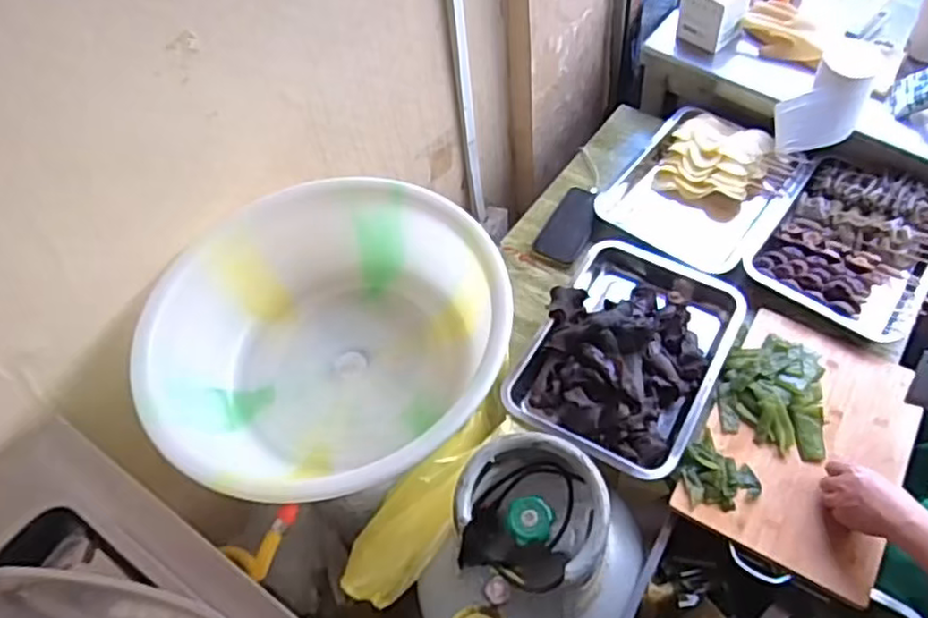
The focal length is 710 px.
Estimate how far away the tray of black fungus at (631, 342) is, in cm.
105.2
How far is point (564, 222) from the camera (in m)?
1.224
